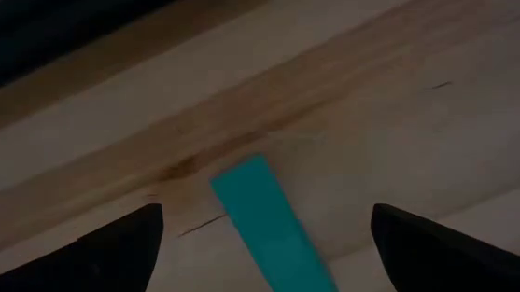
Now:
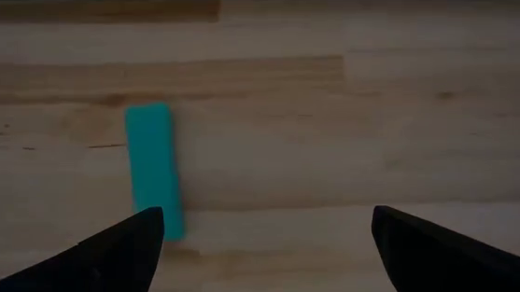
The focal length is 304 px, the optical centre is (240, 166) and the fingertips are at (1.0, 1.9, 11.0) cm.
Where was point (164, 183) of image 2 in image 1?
[293, 241]
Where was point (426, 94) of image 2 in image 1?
out of view
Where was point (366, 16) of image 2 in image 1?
out of view
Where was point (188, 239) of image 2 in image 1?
out of view
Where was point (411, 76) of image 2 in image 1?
out of view
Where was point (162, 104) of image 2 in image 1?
[258, 156]
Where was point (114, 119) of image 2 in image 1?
[198, 191]
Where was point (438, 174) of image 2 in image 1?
out of view
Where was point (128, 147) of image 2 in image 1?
[230, 217]
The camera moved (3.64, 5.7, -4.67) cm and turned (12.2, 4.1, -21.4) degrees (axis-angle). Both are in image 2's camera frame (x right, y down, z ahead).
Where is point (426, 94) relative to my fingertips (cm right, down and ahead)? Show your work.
Match in image 1: out of view, so can't triangulate
Depth ≈ 18.1 cm
Right of the camera = (x - centre x) * depth / focal length = (426 - 240) * 18.1 / 304 = 11.1 cm
Down from the camera = (y - centre y) * depth / focal length = (94 - 166) * 18.1 / 304 = -4.3 cm
From the fingertips = (right, down, depth) - fingertips = (11.1, -4.3, 18.1) - (1.0, 1.9, 11.0) = (10.1, -6.2, 7.1) cm
Between the fingers? no
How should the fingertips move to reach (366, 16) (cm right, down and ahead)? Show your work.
Match in image 1: out of view, so can't triangulate
Depth ≈ 18.4 cm
Right of the camera = (x - centre x) * depth / focal length = (366 - 240) * 18.4 / 304 = 7.6 cm
Down from the camera = (y - centre y) * depth / focal length = (16 - 166) * 18.4 / 304 = -9.1 cm
From the fingertips = (right, down, depth) - fingertips = (7.6, -9.1, 18.4) - (1.0, 1.9, 11.0) = (6.6, -11.0, 7.4) cm
Between the fingers? no
